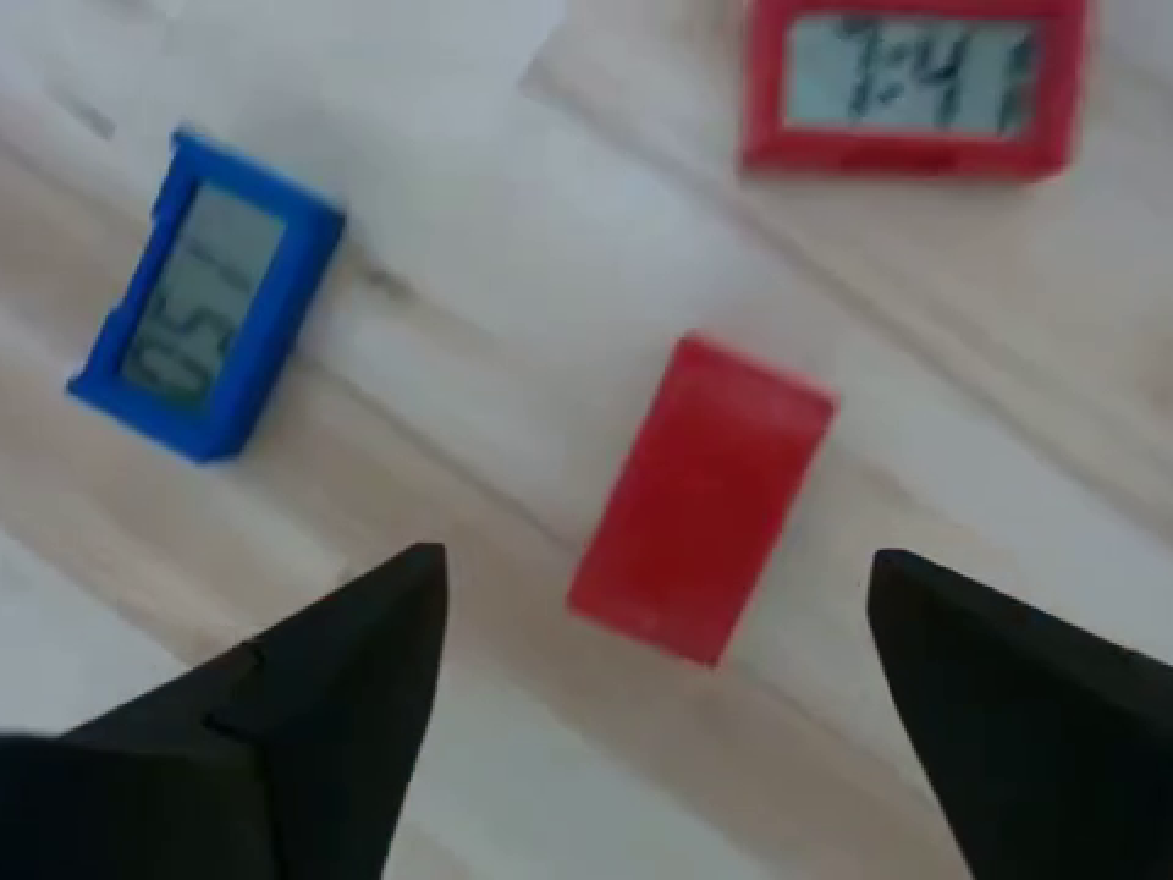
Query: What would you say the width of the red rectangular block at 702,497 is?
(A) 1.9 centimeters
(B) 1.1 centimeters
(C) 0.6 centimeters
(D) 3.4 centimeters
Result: D
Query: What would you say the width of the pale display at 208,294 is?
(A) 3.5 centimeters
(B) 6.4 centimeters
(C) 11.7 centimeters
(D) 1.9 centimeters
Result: D
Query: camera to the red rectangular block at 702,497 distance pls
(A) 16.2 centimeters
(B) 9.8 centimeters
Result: A
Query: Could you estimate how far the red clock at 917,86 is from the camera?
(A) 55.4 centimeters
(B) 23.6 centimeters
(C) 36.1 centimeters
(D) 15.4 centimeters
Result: D
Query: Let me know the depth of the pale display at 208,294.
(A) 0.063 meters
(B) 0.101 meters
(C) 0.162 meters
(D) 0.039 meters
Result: C
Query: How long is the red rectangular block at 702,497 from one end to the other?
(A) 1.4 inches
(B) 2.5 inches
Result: B
